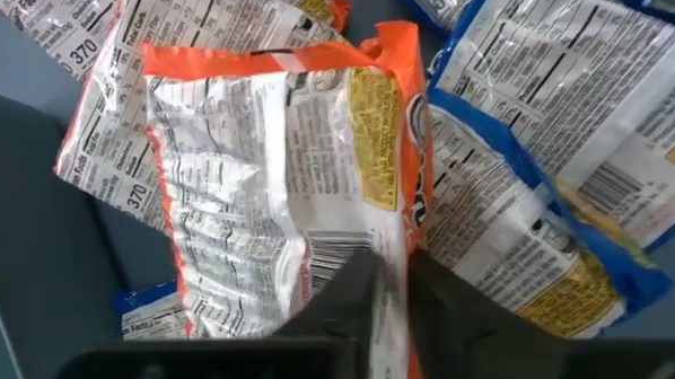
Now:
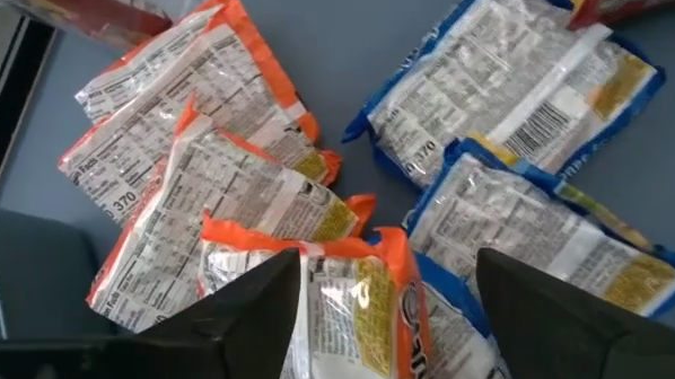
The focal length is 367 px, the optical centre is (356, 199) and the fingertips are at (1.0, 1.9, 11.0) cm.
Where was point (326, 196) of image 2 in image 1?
[331, 35]
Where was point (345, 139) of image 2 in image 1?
out of view
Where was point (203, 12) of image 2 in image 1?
out of view
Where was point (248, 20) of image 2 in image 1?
out of view
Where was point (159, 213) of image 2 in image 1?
[119, 51]
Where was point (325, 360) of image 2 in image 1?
[316, 201]
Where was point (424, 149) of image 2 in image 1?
out of view
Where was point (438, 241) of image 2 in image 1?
[476, 81]
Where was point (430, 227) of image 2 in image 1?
[466, 63]
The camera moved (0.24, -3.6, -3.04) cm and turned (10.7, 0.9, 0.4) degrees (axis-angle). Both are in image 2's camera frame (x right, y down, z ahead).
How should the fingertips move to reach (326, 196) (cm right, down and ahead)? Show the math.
Same point in image 1: (331, 35)
Lens distortion: small
Corrected for the turn = (331, 35) rotated by (-10.7, -0.9, -0.4) degrees = (326, 112)
Disparity in y = 112 - 196 = -84 px
Pixels from centre = 112 - 199 = -87 px
Depth = (focal length · move down - pixels from centre · move ahead) / disparity = (367 · (-3.6) - (-87) · (-3.04)) / (-84) = (-1321.2 - 264.48) / (-84) = -1585.68 / (-84) = 18.9 cm
Right of the camera = (x - centre x) · depth / focal length = (326 - 356) · 18.9 / 367 = -1.5 cm
Down from the camera = (y - centre y) · depth / focal length = (196 - 199) · 18.9 / 367 = -0.2 cm
From the fingertips = (right, down, depth) - fingertips = (-1.5, -0.2, 18.9) - (1.0, 1.9, 11.0) = (-2.5, -2.1, 7.9) cm
Between the fingers? no
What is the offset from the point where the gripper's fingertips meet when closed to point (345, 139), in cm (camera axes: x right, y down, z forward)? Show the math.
Same point in image 1: out of view, so can't triangulate
Depth ≈ 20.6 cm
Right of the camera = (x - centre x) · depth / focal length = (345 - 356) · 20.6 / 367 = -0.6 cm
Down from the camera = (y - centre y) · depth / focal length = (139 - 199) · 20.6 / 367 = -3.4 cm
From the fingertips = (right, down, depth) - fingertips = (-0.6, -3.4, 20.6) - (1.0, 1.9, 11.0) = (-1.6, -5.3, 9.6) cm
Between the fingers? no
